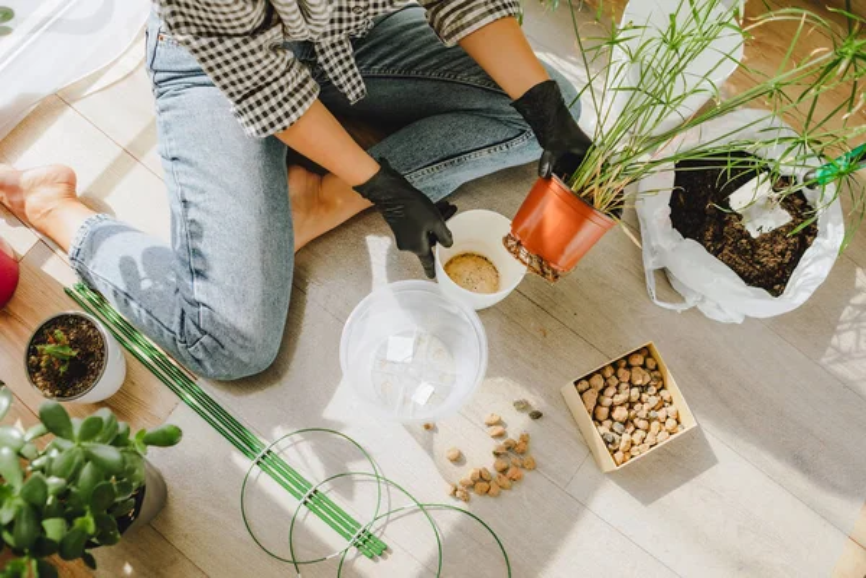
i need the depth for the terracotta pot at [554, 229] 1.24 m or so.
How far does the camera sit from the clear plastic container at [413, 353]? The clear plastic container at [413, 353] sits about 1.45 m away.
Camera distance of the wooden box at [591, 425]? I'd estimate 1.39 m.
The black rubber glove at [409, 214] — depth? 1.32 m.
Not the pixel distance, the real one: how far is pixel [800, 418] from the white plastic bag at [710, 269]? Roughly 0.33 m in a straight line.
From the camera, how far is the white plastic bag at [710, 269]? The white plastic bag at [710, 269] sits about 1.40 m away.
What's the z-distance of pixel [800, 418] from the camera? 1.49 m, roughly.
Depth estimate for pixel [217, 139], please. It's about 1.30 m away.
